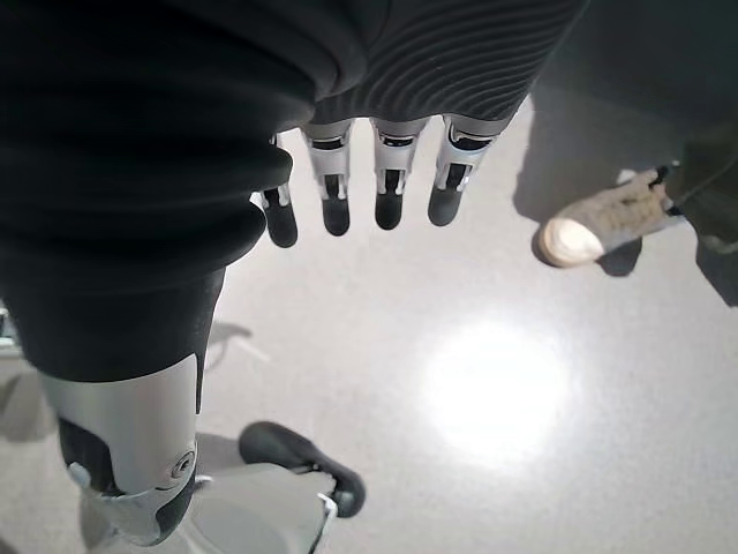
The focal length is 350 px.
Estimate the true distance between the point at (x=458, y=508) and the point at (x=423, y=353).
233 mm.
Estimate the true distance between the point at (x=594, y=298) and the point at (x=343, y=209).
628 mm.
Estimate the true distance between the point at (x=602, y=309) and the point at (x=552, y=69).
506 mm.
Which sits in front relative to the camera, the point at (x=423, y=353) or the point at (x=343, y=209)?
The point at (x=343, y=209).
How far back is the point at (x=602, y=309) relative to the point at (x=136, y=287), as seen by the camera?
562 mm.
